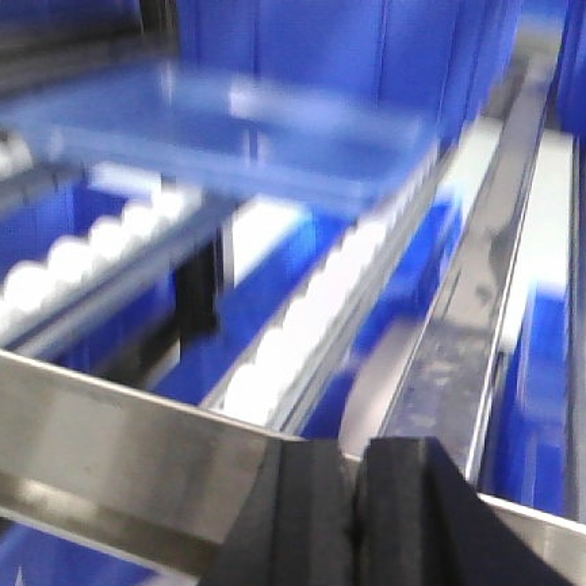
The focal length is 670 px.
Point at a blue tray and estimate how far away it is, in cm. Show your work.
Position in the image: (347, 149)
Opposite edges: (28, 96), (415, 167)
Size in the image = sqrt((415 - 28)^2 + (167 - 96)^2) = 393 px
True size: about 34.6 cm
Distance = focal length * true size / size in the image = 670 * 34.6 / 393 = 59.0 cm
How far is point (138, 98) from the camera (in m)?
0.644
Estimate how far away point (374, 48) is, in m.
0.652
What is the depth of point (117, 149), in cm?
49.6
